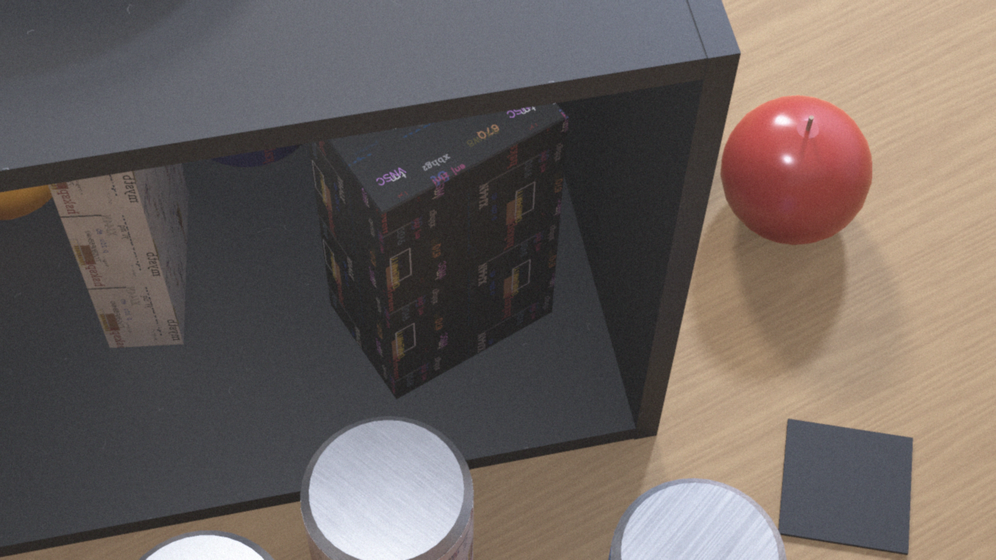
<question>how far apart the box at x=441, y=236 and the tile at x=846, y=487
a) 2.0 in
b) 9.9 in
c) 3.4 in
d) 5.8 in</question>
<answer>b</answer>
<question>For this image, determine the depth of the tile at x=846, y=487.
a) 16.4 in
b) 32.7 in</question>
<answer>b</answer>
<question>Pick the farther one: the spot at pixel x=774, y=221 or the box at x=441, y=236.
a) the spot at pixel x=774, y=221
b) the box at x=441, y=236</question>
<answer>a</answer>
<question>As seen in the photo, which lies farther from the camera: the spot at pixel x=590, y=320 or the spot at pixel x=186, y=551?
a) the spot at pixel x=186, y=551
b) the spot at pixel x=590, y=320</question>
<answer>b</answer>
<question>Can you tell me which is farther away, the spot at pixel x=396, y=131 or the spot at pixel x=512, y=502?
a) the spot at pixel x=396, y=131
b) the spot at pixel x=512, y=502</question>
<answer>b</answer>
